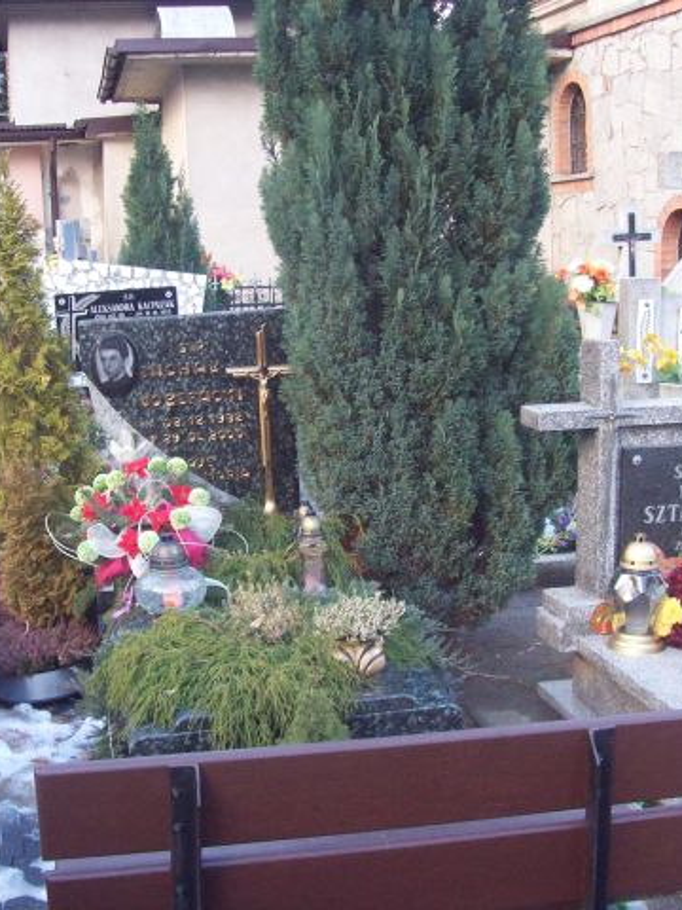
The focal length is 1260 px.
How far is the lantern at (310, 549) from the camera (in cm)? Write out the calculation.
Opposite edges: (308, 506), (309, 592)
True size ≈ 29.2 cm
Apparent size = √((309 - 308)² + (592 - 506)²) = 86 px
Distance from the camera = focal length × true size / apparent size = 1260 × 29.2 / 86 = 427.8 cm
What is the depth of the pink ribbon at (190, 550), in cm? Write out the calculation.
Opposite edges: (186, 528), (202, 568)
True size ≈ 14.6 cm
Apparent size = √((202 - 186)² + (568 - 528)²) = 43 px
Distance from the camera = focal length × true size / apparent size = 1260 × 14.6 / 43 = 427.8 cm
